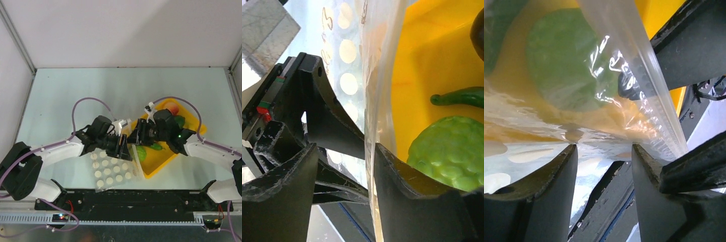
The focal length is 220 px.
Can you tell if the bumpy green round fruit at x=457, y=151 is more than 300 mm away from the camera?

no

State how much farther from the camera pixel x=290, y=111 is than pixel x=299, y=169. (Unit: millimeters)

Just about 64 mm.

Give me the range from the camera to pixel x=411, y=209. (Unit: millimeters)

63 mm, roughly.

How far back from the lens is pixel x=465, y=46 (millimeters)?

Depth: 197 mm.

